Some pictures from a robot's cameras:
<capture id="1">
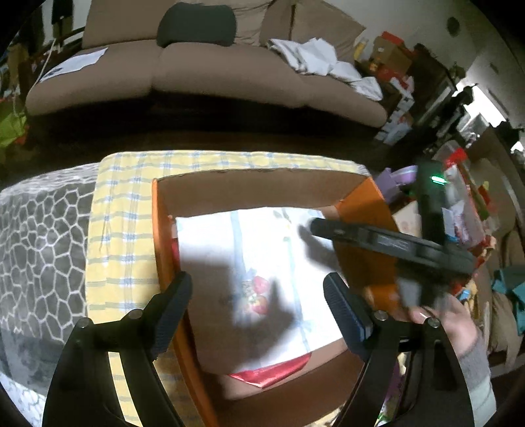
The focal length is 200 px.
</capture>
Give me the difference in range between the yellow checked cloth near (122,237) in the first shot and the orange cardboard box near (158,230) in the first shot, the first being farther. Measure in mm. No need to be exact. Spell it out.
Seventy-one millimetres.
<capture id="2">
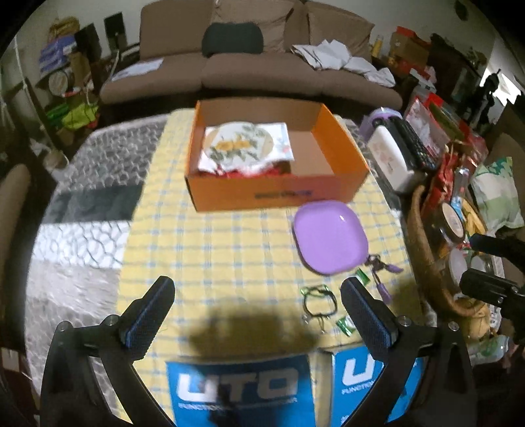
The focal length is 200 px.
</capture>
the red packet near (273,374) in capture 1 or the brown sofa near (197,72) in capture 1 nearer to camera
The red packet.
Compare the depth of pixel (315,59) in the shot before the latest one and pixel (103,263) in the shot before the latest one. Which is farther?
Pixel (315,59) in the shot before the latest one.
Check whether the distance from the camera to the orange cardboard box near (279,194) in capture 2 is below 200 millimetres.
No.
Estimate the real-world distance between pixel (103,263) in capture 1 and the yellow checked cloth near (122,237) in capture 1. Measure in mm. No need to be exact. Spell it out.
Forty-three millimetres.
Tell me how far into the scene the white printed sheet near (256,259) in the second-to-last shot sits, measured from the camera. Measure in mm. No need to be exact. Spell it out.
Two hundred seventeen millimetres.
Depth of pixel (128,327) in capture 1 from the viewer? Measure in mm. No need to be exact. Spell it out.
Sixty-three millimetres.
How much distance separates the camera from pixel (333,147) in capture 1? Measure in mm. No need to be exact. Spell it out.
One thousand one hundred twenty-five millimetres.
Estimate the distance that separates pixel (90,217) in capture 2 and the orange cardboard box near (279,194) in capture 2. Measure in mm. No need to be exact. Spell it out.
Three hundred eighty-seven millimetres.
